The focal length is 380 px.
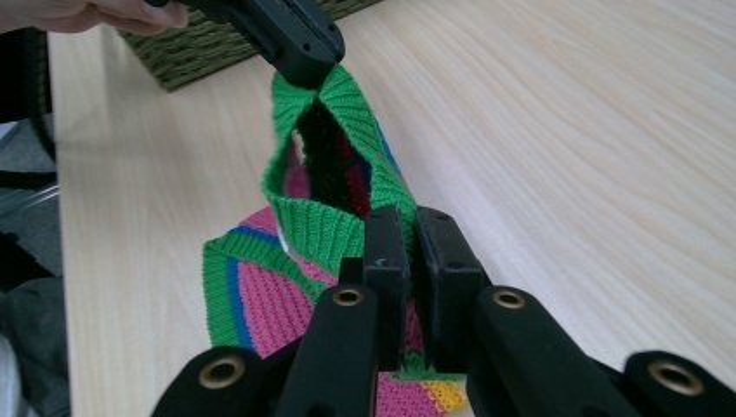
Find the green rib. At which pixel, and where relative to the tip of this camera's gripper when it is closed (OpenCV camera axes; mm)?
[335, 223], offset (-17, -3, -13)

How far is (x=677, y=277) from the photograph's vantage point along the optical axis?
20.8 centimetres

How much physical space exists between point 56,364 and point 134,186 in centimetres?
18.3

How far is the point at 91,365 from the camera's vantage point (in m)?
0.23

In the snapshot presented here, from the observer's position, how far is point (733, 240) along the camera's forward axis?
0.21 metres

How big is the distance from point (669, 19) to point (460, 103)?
18.6cm

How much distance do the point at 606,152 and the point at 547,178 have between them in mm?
46

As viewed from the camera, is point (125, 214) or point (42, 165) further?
point (42, 165)

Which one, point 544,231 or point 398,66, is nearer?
point 544,231

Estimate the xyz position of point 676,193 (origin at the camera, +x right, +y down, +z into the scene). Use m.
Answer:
(0.192, -0.009, 0.232)

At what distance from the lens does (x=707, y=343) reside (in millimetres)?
191

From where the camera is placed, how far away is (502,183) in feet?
0.83

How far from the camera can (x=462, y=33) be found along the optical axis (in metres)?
0.33

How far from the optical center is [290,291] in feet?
0.65

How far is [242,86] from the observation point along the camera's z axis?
1.121 ft

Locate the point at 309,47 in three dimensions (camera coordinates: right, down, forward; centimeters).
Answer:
(-2.2, -6.2, 14.6)

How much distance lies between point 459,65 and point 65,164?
0.35 meters
